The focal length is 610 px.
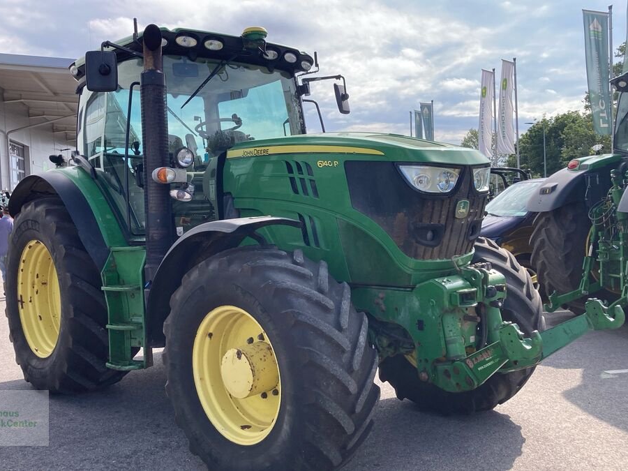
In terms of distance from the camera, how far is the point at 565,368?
509cm

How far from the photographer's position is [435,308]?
3090mm

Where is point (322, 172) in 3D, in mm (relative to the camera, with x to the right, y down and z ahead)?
(46, -337, 3267)

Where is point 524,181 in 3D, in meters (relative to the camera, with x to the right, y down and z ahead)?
(3.05, -0.78, 8.87)

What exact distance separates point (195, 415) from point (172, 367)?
277 mm

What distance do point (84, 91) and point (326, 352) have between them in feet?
11.0

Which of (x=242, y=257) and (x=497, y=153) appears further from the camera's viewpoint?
(x=497, y=153)

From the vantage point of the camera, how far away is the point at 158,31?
11.6ft

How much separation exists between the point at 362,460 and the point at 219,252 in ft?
4.42

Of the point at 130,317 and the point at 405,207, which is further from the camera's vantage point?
the point at 130,317

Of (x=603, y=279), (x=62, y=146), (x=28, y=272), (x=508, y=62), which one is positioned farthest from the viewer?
(x=62, y=146)

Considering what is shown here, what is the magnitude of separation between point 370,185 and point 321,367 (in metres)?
1.05

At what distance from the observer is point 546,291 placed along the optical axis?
674cm

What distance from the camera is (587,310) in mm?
3285

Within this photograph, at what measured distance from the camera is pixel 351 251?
3.24m

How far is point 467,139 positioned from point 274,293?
80510 mm

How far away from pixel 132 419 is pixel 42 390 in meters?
1.03

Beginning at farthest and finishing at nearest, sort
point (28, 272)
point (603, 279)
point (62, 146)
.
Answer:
point (62, 146) → point (603, 279) → point (28, 272)

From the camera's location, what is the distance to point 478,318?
3345mm

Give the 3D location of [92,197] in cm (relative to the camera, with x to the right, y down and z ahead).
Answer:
(-158, -27, 430)

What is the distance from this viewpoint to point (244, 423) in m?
3.16

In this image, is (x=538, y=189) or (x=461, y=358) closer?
(x=461, y=358)

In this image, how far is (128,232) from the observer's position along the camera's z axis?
13.8 ft
